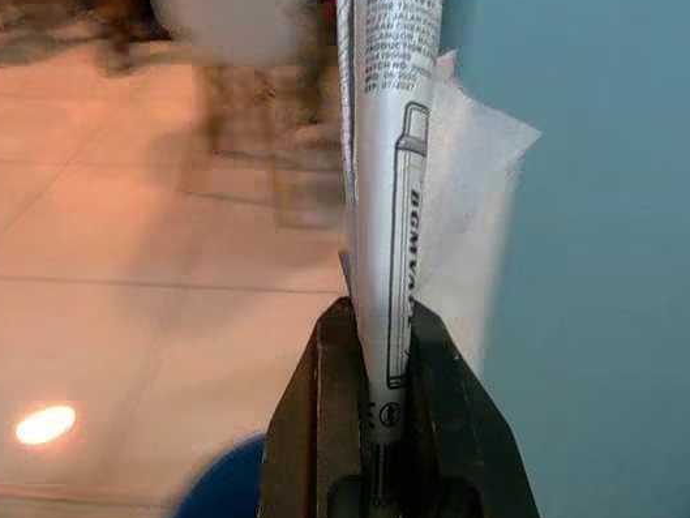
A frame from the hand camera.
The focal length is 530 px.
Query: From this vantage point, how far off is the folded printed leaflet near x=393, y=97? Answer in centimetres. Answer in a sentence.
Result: The distance between the lens and the folded printed leaflet near x=393, y=97 is 7.0 cm.
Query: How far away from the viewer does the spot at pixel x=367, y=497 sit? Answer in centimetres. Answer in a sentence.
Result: From the look of it, the spot at pixel x=367, y=497 is 7.4 cm from the camera.
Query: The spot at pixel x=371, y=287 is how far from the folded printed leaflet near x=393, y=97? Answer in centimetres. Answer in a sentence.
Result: The Euclidean distance from the folded printed leaflet near x=393, y=97 to the spot at pixel x=371, y=287 measures 2.6 cm.
